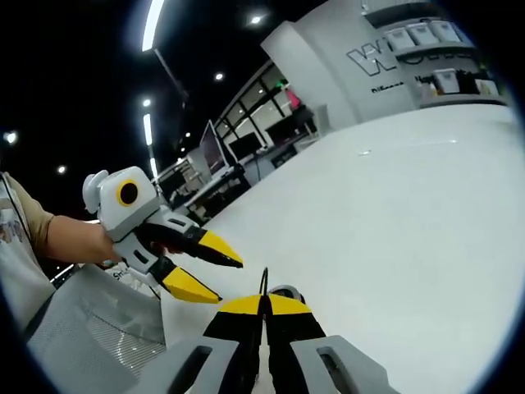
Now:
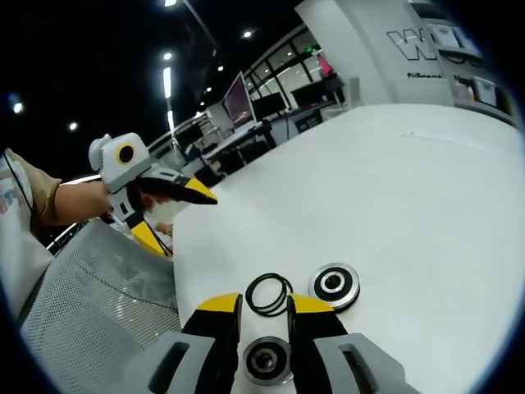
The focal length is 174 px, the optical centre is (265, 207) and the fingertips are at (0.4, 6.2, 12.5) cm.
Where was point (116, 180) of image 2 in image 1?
[119, 227]
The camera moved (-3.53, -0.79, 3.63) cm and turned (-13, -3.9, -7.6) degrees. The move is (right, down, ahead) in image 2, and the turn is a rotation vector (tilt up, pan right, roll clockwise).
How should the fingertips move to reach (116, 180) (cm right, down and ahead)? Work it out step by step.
Match in image 1: (119, 227)
Lens distortion: too large to triangulate
Depth by eye ≈ 16.1 cm
Right of the camera ≈ -19.1 cm
Down from the camera ≈ -3.4 cm
Offset = (right, down, depth) - fingertips = (-19.1, -3.4, 16.1) - (0.4, 6.2, 12.5) = (-19.5, -9.6, 3.6) cm
Between the fingers? no
